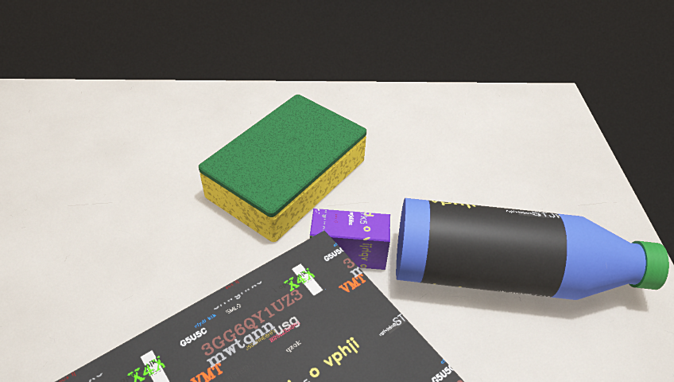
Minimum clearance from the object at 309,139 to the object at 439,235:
6.2 centimeters
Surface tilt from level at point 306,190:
89°
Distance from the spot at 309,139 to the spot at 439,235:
13.3 centimeters
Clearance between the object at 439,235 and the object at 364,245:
0.7 centimeters
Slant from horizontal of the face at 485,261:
56°
